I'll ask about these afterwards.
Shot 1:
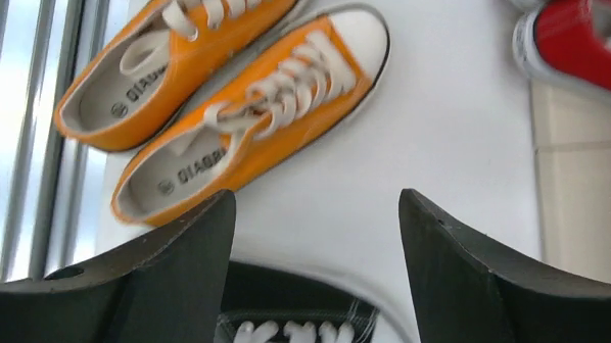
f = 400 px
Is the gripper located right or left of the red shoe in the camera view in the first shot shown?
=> left
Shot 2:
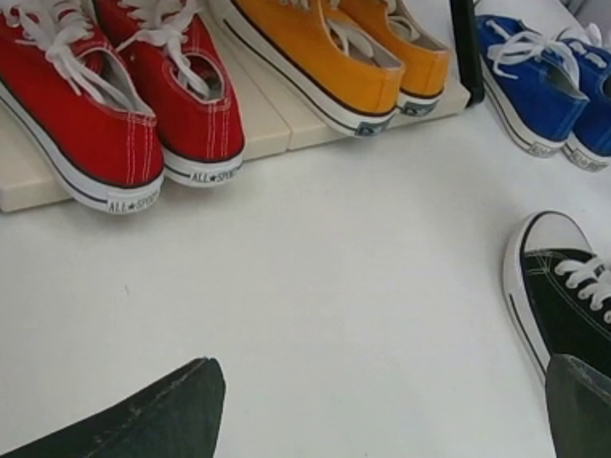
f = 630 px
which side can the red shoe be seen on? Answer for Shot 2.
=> left
